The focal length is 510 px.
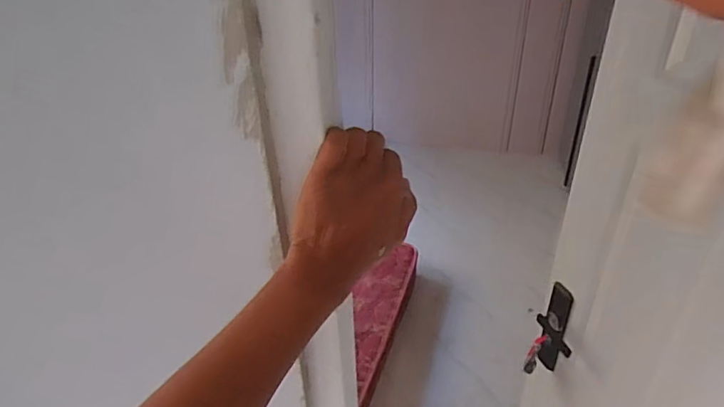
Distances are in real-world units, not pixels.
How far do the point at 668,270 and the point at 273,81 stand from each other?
2.923 feet

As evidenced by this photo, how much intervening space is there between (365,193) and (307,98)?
8.2cm

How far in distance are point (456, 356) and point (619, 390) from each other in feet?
4.32

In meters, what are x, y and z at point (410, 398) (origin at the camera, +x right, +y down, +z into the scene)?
(0.233, 0.933, 2.441)

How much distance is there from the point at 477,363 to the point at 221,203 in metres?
1.63

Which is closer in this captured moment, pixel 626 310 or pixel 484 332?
pixel 626 310

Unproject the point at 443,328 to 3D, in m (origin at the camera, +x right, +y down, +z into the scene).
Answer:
(0.438, 0.672, 2.747)

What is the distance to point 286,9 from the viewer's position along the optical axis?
32.8 cm

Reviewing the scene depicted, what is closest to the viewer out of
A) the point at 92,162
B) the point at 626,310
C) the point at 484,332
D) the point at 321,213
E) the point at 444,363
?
the point at 321,213

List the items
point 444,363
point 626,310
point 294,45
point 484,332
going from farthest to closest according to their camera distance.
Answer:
point 484,332 → point 444,363 → point 626,310 → point 294,45

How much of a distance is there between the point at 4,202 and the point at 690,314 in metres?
1.17

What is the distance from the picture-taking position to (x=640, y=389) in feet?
3.50

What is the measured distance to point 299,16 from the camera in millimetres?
329

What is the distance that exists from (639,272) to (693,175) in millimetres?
223

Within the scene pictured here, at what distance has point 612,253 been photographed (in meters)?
1.05

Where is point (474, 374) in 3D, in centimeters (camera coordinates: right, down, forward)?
(50.6, 77.3, 230.6)

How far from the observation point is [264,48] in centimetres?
34.2

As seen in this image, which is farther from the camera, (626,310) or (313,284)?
(626,310)

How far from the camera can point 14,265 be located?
2.742 ft

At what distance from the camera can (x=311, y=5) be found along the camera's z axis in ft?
1.06

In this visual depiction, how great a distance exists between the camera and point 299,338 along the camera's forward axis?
353 mm

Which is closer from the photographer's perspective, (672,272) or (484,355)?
(672,272)

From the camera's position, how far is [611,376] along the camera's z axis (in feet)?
3.74
